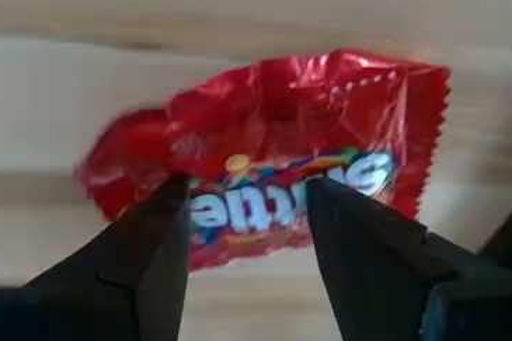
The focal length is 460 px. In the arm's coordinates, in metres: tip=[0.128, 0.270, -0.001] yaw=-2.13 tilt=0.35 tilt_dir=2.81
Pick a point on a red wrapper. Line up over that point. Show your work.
Red wrapper: at (298, 117)
Going straight down, the gripper lands at: (255, 175)
Gap right in the picture ≈ 0.010 m
Gap up in the picture ≈ 0.017 m
Picture right, in the arm's axes = (cos(yaw), sin(yaw)) = (cos(-2.13), sin(-2.13)) = (-0.531, -0.848)
Picture up, in the arm's axes = (-sin(yaw), cos(yaw)) = (0.848, -0.531)
Move = gap right · picture right + gap up · picture up = 0.010 · (-0.531, -0.848) + 0.017 · (0.848, -0.531) = (0.009, -0.018) m
Target = tip + move = (0.128, 0.270) + (0.009, -0.018) = (0.137, 0.252) m
Length of the move = √(0.009² + (-0.018)²) = 0.02012 m
Lined up before the move (within 0.02 m)? 0.02012 ≥ 0.02, so no
